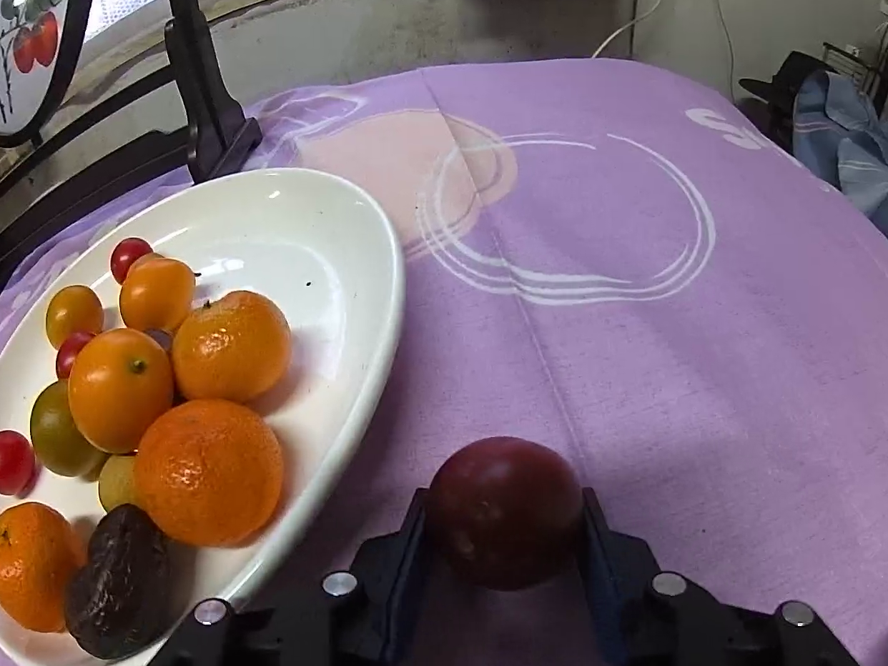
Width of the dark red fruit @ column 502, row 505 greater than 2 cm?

yes

